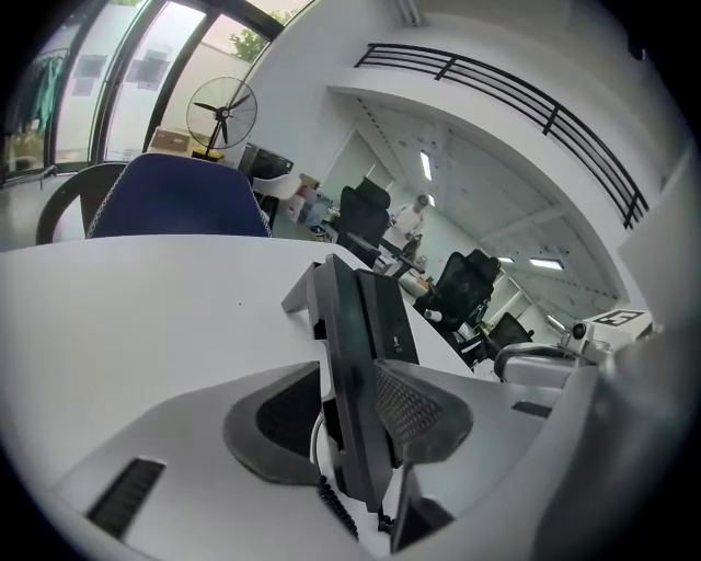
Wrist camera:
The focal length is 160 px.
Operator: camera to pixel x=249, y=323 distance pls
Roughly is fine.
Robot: 6 inches
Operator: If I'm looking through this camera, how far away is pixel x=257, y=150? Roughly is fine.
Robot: 61 inches
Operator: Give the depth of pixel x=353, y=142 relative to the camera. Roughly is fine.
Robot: 127 inches
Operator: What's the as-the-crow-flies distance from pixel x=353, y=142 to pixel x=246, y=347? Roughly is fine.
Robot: 178 inches
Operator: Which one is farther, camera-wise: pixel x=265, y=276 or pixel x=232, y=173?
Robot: Pixel x=232, y=173
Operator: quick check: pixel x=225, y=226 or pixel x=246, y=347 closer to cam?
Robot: Pixel x=246, y=347
